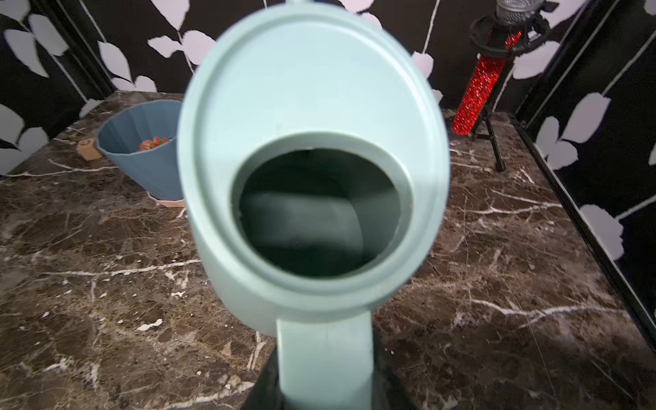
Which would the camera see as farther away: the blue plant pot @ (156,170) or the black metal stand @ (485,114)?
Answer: The black metal stand
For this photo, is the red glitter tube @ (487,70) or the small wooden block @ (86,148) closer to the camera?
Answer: The red glitter tube
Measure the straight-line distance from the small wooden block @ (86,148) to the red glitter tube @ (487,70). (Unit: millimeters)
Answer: 789 mm
